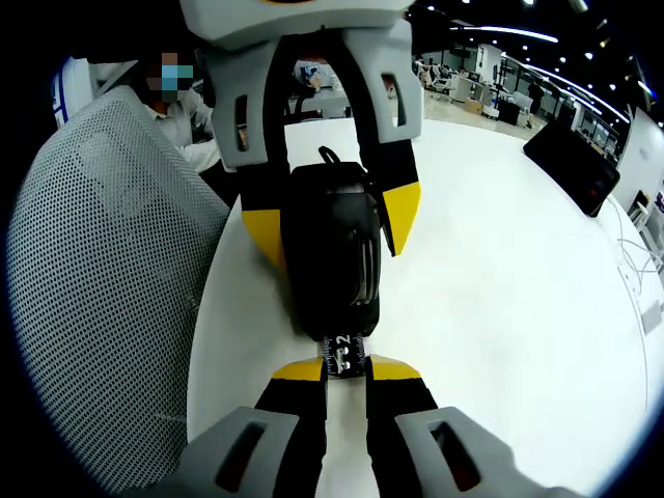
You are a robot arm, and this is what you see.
From this vantage point, how far off is the blade at pixel (342,353) (cm)? Answer in JSON.
Answer:
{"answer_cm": 11}
Please give distance of the blade at pixel (342,353) from the spot at (266,289). In cm, please. Answer in JSON.
Answer:
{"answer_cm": 8}
Compute the depth of the case at pixel (332,254) in camera coordinates. In cm, please. Answer in JSON.
Answer:
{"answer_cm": 10}
Along the viewing direction, how far away is the spot at (408,302) (cm)? Answer in JSON.
Answer:
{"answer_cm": 15}
I'm checking: the spot at (150,268) further than 20 cm from the camera? Answer in JSON.
Answer:
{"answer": false}
Which lies at the greater depth: the spot at (338,386) or the spot at (266,289)? Answer in JSON.
Answer:
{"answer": "spot at (266,289)"}
What's the depth to the spot at (486,183) (cm)? Answer in JSON.
Answer:
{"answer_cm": 24}
Camera distance of the spot at (177,287) (cm)? Answer in JSON.
Answer:
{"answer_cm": 15}
